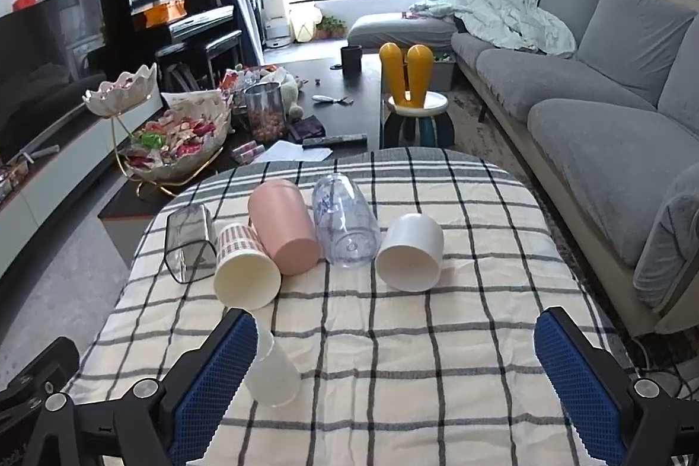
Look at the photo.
1. the white cup near (408, 262), width
Report lengths in mm. Digits only.
62
2. Estimate the camera's range to the pink cup near (279, 216). Report lengths in mm. Digits only.
403
3. How far is the checked cloth near (424, 446) from where the picture was taken, in mm? Digits only.
250
